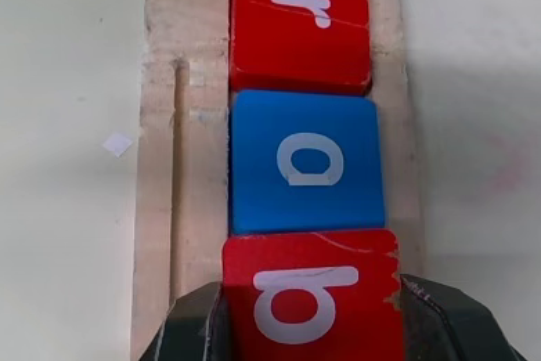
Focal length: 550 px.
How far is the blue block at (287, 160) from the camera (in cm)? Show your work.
True span: about 3.4 cm
Opposite edges: (230, 162), (379, 159)
Apparent span = sqrt((379 - 230)^2 + (162 - 159)^2) = 149 px
Distance = focal length * true span / apparent span = 550 * 3.4 / 149 = 12.6 cm
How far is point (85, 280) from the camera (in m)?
0.134
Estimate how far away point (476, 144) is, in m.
0.155
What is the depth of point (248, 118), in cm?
12.1
